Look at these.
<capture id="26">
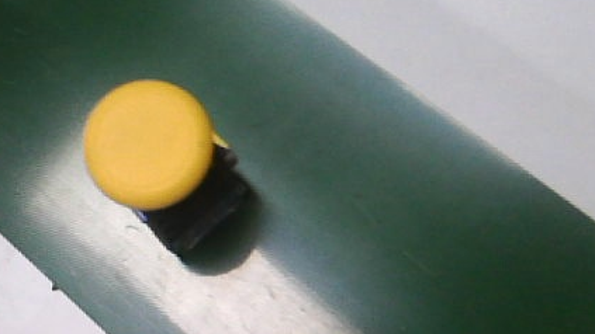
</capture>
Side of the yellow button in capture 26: left.
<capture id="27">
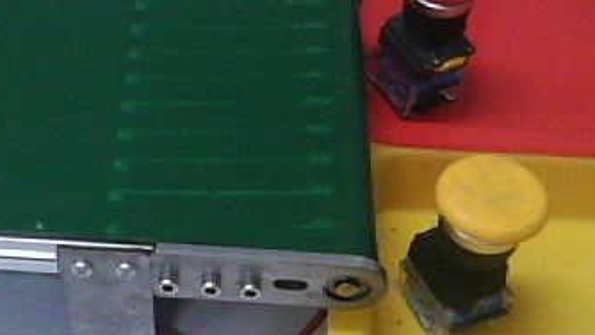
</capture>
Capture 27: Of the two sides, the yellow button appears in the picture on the right.
